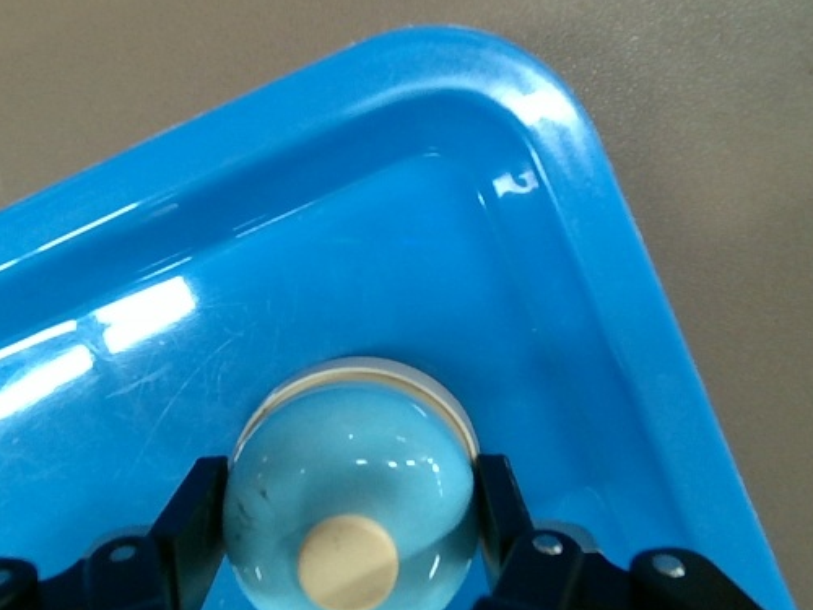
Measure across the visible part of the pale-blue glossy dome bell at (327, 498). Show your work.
Physical size ≈ 5.4 cm
Edges: (225, 498), (473, 498)
Apparent size = 473 - 225 = 248 px
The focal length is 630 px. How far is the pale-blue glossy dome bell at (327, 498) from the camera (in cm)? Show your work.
Depth = focal length · physical size / apparent size = 630 · 5.4 / 248 = 13.7 cm
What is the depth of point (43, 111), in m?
0.170
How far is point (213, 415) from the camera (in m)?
0.167
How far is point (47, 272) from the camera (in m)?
0.146
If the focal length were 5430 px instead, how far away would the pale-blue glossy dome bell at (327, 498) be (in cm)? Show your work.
Depth = focal length · physical size / apparent size = 5430 · 5.4 / 248 = 118.2 cm
